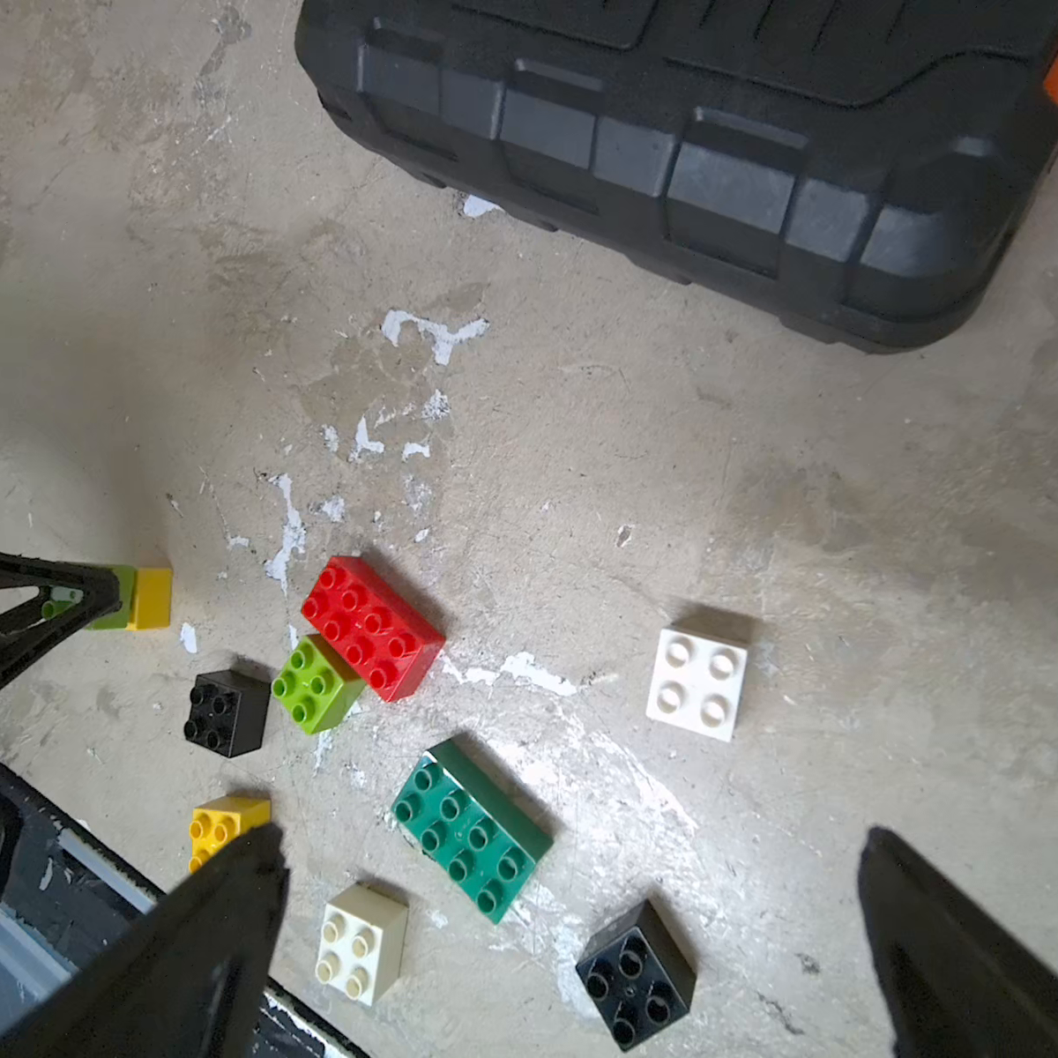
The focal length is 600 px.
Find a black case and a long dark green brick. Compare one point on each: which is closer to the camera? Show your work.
Black case: at (806, 152), depth ≈ 16.3 cm
Long dark green brick: at (477, 835), depth ≈ 24.4 cm
Depths: 16.3 < 24.4
Answer: black case
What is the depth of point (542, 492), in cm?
26.7
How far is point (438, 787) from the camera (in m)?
0.254
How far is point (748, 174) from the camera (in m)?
0.171
